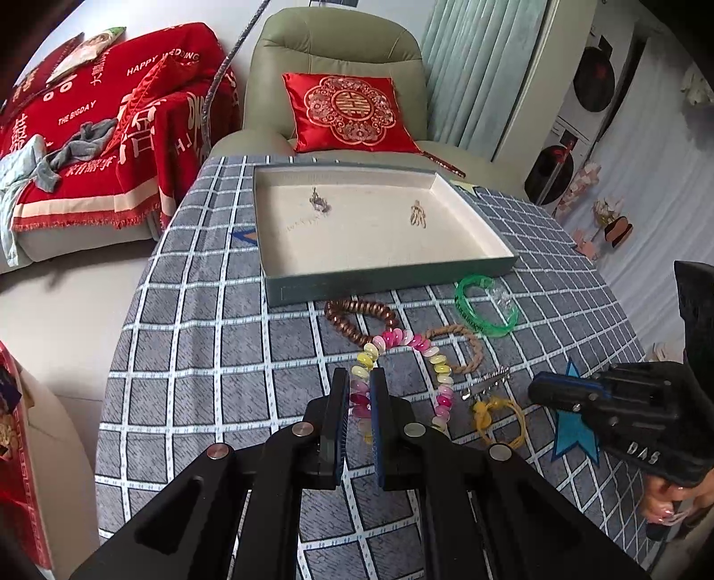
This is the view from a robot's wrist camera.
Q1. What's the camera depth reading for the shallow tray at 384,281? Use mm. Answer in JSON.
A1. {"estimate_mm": 241}

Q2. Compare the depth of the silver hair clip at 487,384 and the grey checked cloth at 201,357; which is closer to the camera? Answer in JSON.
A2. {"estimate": "grey checked cloth"}

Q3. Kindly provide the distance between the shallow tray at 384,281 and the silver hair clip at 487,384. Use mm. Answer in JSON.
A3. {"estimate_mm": 129}

